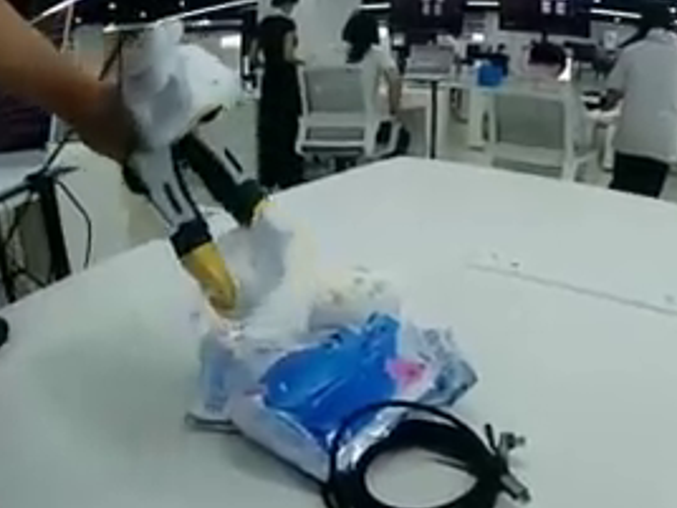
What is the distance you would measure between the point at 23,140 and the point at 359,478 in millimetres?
768

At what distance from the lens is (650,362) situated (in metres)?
0.423

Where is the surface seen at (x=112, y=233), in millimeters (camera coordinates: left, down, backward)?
(979, -113, -2167)

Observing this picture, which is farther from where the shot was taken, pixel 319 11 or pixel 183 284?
pixel 319 11

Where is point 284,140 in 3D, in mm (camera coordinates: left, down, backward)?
(423, -859, -3971)

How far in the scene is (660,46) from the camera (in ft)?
7.494

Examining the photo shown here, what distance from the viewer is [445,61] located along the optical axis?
12.390 ft

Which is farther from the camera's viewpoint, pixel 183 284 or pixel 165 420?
pixel 183 284

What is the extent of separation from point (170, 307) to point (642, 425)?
0.486 meters

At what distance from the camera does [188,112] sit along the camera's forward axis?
342mm

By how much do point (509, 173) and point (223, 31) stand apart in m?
5.557

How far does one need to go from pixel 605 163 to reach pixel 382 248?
254.5cm

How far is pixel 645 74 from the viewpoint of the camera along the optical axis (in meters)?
2.344

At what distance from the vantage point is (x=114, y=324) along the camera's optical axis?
54.6cm

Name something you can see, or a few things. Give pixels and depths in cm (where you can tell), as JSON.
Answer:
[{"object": "packs", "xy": [332, 372], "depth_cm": 35.7}, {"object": "cable", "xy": [415, 473]}]

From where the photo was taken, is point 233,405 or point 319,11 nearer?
point 233,405

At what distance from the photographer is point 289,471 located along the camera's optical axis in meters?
0.328

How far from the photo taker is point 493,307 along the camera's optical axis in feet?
1.784
